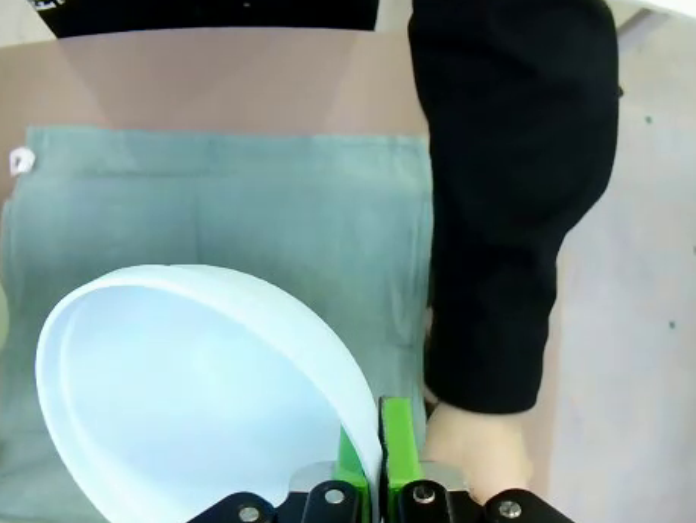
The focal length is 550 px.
Prompt: What distance separates the teal mat at <260, 201> from the camera? Measure in mm.
Response: 464 mm

Prompt: Is pixel <181, 408> located more distant from the camera compared to pixel <642, 461>?
Response: No

Prompt: depth of pixel <389, 11>
Measure in mm.
Response: 1342 mm

Prompt: Based on this photo, what's the distance between pixel <274, 315> and the teal mat at <260, 201>? Measure in mm.
Response: 351 mm

Prompt: Pixel <596, 207> to pixel <181, 408>, how far? Measure in mm.
Response: 1451 mm

Prompt: How far is pixel <56, 242> from me, looking through this camera? Measure in mm.
Response: 459 mm

